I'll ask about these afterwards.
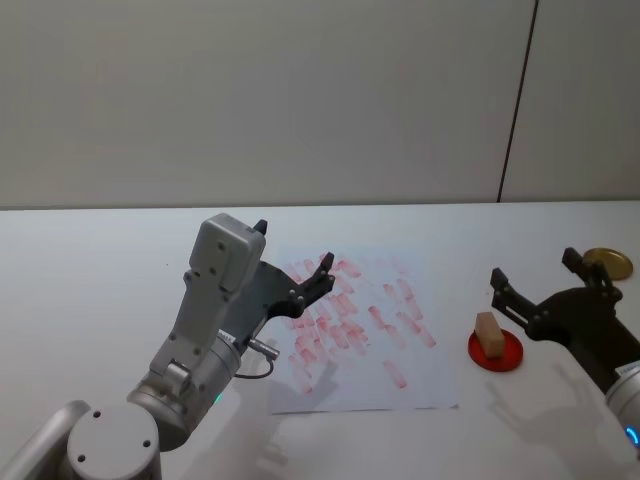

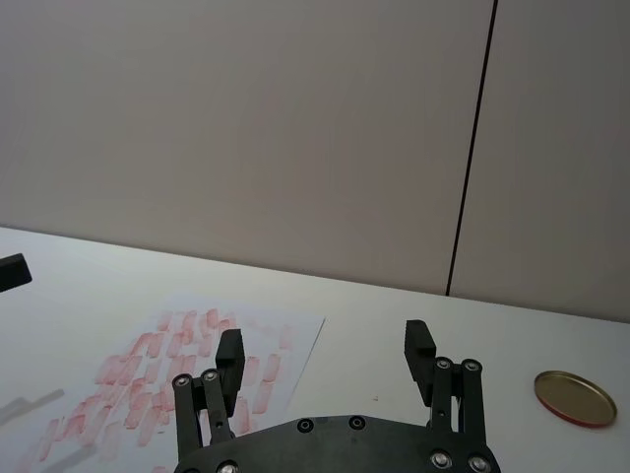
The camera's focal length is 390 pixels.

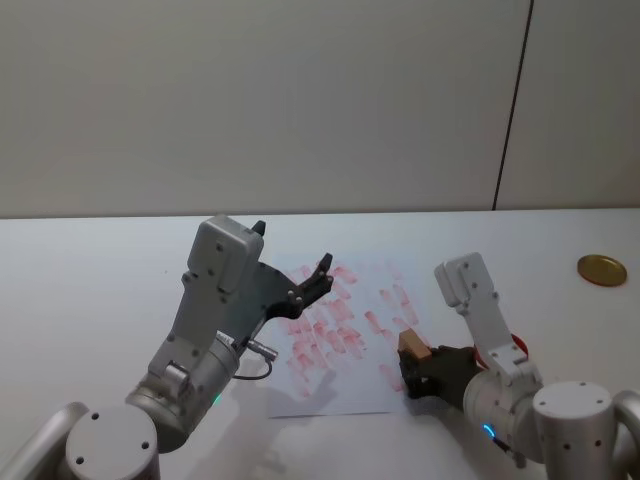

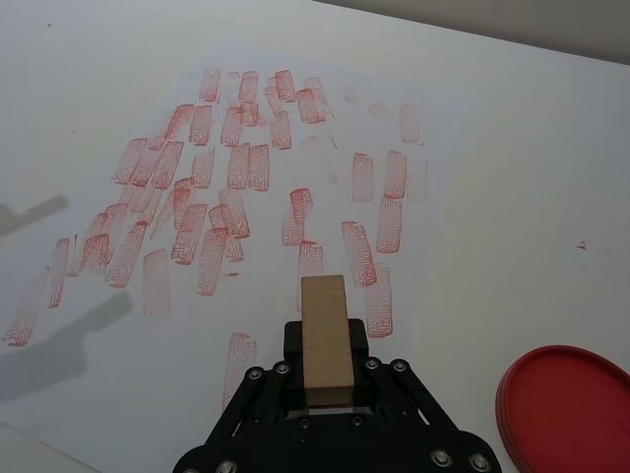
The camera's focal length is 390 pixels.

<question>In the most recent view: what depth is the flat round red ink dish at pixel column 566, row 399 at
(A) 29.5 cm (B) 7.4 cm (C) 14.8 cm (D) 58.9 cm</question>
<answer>C</answer>
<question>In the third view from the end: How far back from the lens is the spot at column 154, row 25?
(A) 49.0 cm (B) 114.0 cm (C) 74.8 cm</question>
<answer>A</answer>
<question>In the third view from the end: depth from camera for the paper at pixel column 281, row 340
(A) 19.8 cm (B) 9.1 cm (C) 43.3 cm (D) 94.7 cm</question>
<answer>C</answer>
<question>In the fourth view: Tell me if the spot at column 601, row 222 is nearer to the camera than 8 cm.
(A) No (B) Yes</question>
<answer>A</answer>
